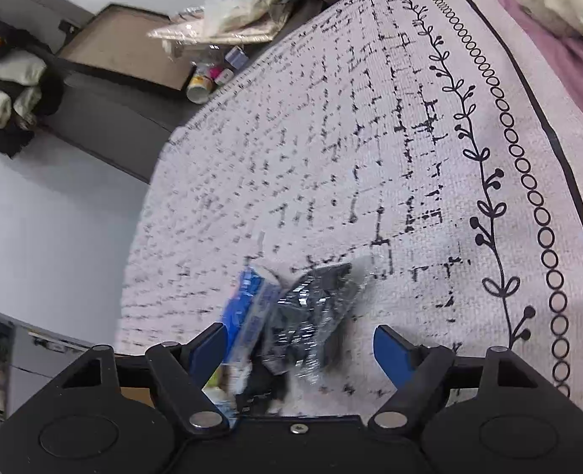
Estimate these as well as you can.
More than 11 inches between the camera and the tissue pack at <248, 307>?

no

Distance from camera: which is greater, point <531, 246> or point <338, 245>?

point <338, 245>

Is point <90, 273> farther from the camera than point <62, 85>?

yes

hey which is further back, point <108, 71> or point <387, 251>

point <108, 71>

Estimate the distance from the camera to point <404, 76>. Give it in inches.

8.8 inches

Based on this photo, what's the distance between the tissue pack at <248, 307> and point <404, 76>, in inches?

8.6 inches

